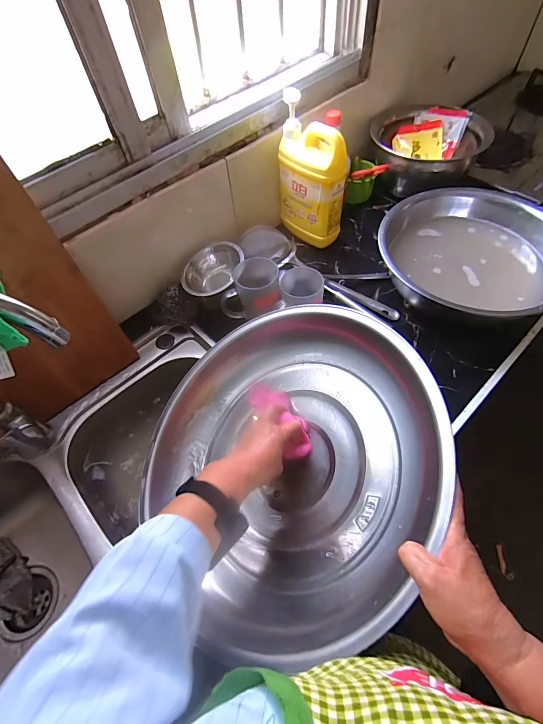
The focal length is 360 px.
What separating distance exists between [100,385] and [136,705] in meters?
0.539

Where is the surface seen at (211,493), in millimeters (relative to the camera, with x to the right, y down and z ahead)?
(-65, 143, 385)

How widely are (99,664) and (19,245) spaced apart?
521mm

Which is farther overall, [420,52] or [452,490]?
[420,52]

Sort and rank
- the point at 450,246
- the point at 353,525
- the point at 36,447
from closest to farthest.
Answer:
the point at 353,525
the point at 36,447
the point at 450,246

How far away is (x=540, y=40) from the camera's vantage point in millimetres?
1249

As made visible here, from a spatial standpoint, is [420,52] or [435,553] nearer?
[435,553]

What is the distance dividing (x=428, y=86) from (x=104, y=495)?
1.323 m

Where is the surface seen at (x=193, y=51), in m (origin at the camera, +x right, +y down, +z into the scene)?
(-0.146, -0.578, 0.662)

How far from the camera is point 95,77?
495 mm

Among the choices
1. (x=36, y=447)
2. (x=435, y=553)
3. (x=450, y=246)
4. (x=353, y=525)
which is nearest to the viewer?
(x=435, y=553)

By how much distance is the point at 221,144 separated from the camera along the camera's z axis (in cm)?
66.8

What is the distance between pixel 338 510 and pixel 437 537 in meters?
0.146

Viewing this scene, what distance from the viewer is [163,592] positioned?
0.279 m

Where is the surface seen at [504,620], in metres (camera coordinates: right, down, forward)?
(0.174, 0.193, 0.264)

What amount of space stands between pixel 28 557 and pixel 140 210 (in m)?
0.682

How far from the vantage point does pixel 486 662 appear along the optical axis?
0.845 feet

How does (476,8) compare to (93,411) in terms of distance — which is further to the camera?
(476,8)

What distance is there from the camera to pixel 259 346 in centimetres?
57.9

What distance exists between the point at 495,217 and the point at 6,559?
1.144 m

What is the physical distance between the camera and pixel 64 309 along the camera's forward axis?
56.9 cm

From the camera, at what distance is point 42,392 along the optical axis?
60.3cm

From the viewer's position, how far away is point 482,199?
0.699m
